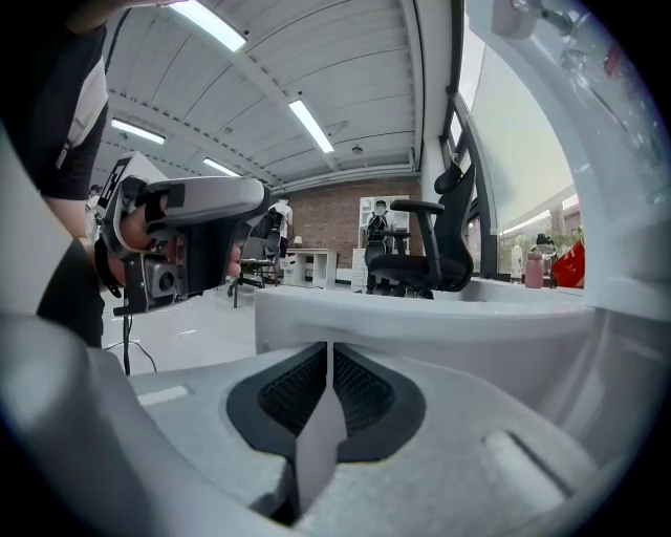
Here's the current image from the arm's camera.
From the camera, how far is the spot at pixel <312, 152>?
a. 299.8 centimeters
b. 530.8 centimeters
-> a
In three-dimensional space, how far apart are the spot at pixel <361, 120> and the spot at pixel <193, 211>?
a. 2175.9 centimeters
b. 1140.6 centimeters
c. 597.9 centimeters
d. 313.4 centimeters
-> d
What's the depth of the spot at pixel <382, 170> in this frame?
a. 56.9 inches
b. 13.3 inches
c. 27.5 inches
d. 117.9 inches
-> d
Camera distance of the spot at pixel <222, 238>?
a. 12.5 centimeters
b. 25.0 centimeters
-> a
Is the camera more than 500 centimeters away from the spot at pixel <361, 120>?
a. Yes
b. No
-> b
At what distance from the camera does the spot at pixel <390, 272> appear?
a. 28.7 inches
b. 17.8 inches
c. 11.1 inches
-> a
